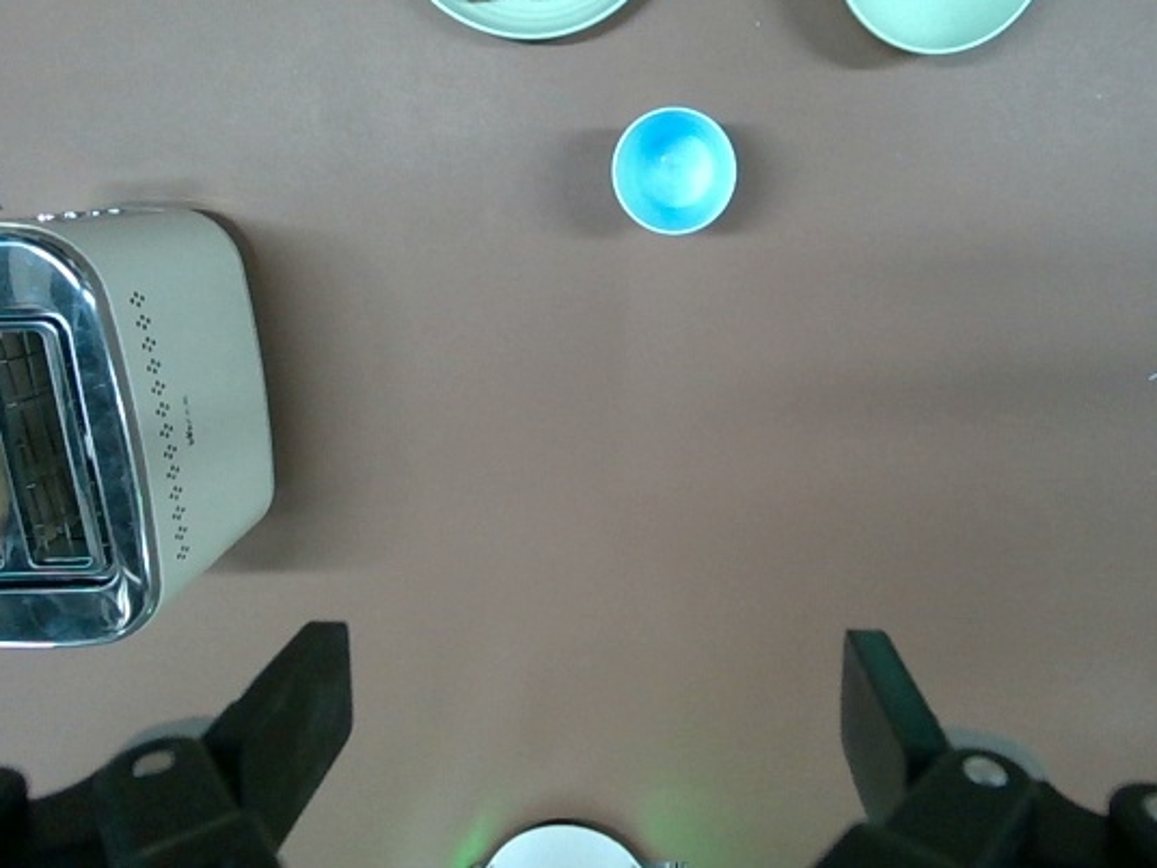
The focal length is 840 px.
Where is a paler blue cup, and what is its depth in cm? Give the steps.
Pixel: (674, 167)
Edge pixels: (675, 106), (675, 234)
Size in the image = 234 - 106 = 128 px
Physical size: about 8.2 cm
Distance = focal length * physical size / size in the image = 840 * 8.2 / 128 = 53.8 cm
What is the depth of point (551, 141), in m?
0.597
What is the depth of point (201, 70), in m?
0.587
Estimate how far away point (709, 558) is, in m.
0.666
